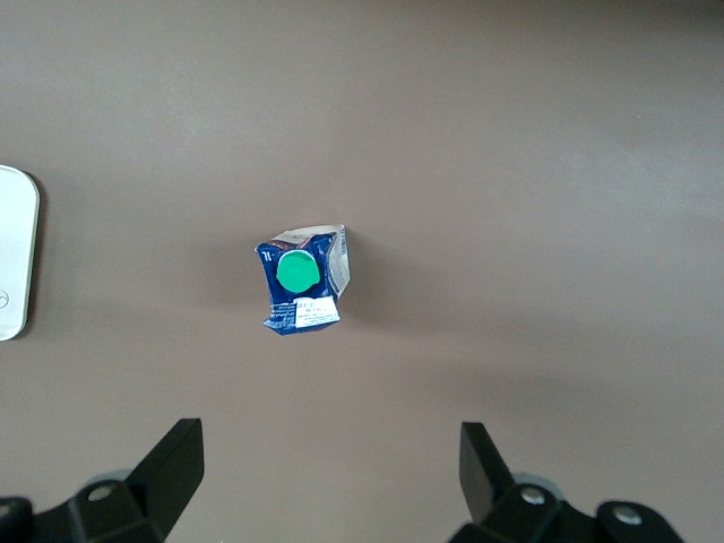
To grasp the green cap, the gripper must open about 0.03 m.
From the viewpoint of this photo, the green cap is 0.35 m away.
